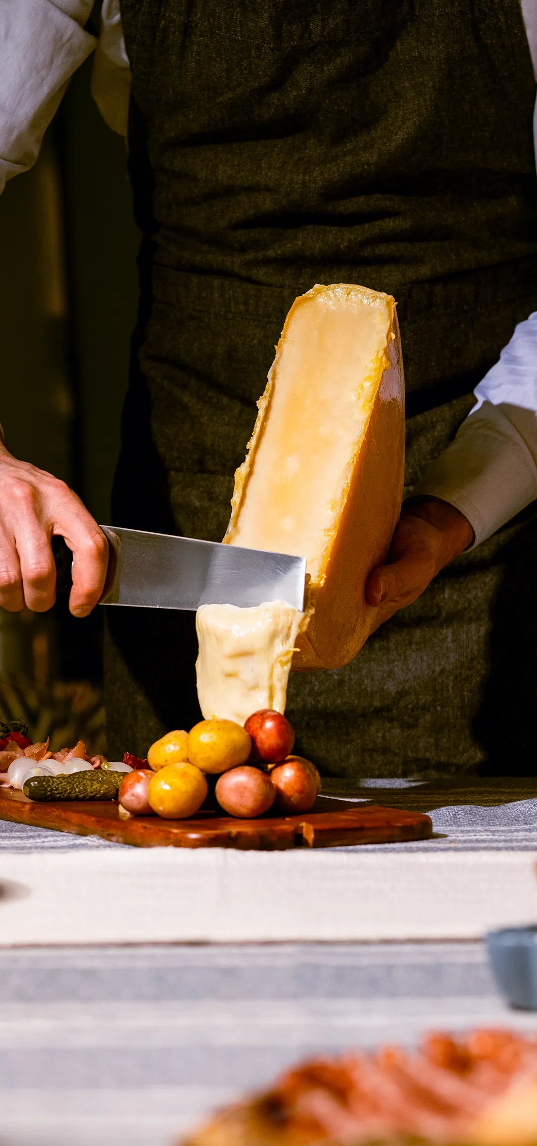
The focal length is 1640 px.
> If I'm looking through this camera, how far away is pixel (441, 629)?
168.8 centimetres or so.
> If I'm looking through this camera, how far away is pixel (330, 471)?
136.8 centimetres or so.
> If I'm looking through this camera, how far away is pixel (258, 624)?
133.0 centimetres or so.
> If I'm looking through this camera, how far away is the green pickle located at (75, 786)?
132.6 centimetres or so.
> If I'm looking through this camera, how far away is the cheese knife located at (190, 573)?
137.7 centimetres or so.
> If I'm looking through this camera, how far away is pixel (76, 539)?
133.7 centimetres or so.
